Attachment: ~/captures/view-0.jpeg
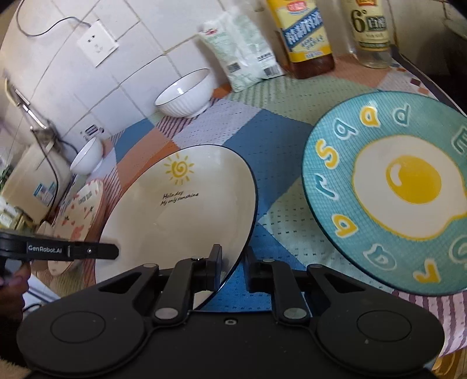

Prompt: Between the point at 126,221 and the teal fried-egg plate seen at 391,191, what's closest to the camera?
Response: The teal fried-egg plate seen at 391,191.

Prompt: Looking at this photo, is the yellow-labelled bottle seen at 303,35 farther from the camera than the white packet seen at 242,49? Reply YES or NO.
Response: NO.

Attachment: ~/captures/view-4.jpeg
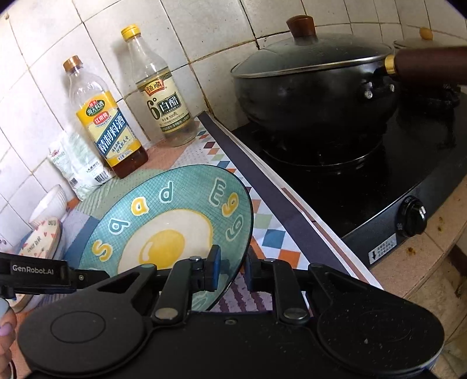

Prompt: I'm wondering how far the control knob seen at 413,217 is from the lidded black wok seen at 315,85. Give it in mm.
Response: 188 millimeters.

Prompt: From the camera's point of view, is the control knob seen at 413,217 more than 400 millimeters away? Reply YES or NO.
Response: NO.

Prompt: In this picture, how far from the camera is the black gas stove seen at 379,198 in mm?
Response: 214 millimeters.

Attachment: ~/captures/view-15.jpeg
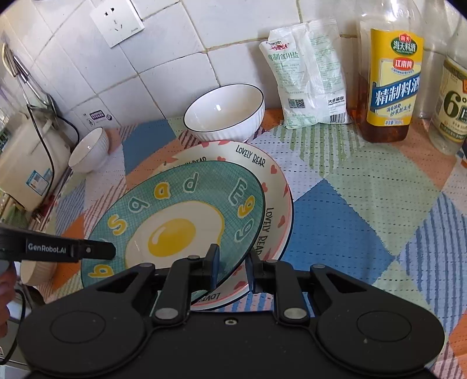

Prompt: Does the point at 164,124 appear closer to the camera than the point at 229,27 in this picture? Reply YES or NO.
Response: NO.

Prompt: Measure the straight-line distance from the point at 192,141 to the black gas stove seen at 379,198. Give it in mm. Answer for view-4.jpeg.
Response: 321 millimeters.

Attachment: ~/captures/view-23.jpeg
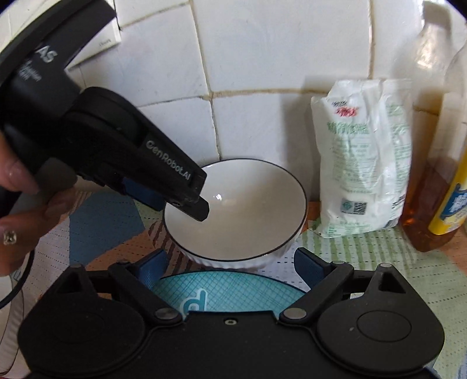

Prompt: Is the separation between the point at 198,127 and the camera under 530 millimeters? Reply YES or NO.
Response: YES.

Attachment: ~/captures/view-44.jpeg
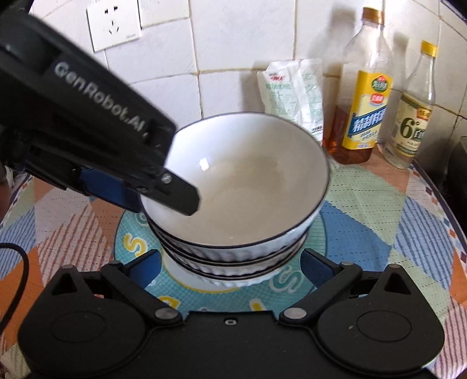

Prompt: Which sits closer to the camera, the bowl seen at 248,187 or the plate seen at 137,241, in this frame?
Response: The bowl.

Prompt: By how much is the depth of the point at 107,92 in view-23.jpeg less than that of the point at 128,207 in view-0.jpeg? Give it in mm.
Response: 160 millimeters.

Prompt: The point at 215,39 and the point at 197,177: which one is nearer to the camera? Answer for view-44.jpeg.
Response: The point at 197,177.

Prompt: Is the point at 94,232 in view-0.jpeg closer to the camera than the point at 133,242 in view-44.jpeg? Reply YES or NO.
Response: NO.

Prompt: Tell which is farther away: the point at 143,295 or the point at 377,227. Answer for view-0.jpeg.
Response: The point at 377,227.

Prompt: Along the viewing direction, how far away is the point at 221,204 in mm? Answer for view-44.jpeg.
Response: 153 millimeters.

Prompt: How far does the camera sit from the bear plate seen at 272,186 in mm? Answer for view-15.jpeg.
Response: 219 millimeters.

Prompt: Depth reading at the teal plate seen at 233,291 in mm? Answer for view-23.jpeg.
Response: 139 millimeters.

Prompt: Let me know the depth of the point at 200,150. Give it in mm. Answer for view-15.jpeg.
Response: 278 millimeters.

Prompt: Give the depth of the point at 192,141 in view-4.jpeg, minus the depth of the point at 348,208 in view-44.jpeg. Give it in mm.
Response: 123 millimeters.

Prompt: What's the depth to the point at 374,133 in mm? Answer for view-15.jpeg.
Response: 236 millimeters.

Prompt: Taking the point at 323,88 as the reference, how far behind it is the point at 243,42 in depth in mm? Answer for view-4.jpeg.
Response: 185 millimeters.

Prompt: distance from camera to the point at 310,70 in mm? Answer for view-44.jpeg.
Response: 276 millimeters.

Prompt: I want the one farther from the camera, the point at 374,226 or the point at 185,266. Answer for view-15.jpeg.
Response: The point at 374,226.

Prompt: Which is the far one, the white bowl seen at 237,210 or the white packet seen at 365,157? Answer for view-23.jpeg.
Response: The white bowl.

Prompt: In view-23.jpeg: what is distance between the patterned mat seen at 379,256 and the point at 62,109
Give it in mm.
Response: 268 millimeters.

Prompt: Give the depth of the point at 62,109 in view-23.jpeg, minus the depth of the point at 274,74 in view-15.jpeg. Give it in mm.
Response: -180 millimeters.

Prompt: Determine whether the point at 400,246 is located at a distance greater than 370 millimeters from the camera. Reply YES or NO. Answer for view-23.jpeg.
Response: NO.

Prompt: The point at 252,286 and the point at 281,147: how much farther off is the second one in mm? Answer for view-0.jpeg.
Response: 138 millimeters.

